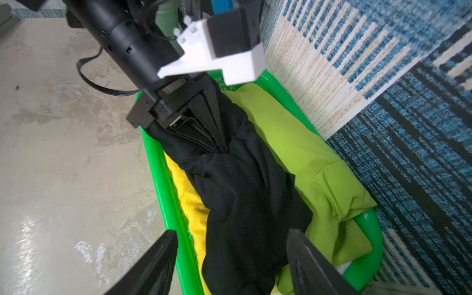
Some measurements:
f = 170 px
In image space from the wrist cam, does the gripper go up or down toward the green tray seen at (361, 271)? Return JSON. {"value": "down"}
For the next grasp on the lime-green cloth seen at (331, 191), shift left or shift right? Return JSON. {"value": "right"}
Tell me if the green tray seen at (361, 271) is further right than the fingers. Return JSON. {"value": true}
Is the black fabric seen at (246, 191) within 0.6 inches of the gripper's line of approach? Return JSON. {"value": false}
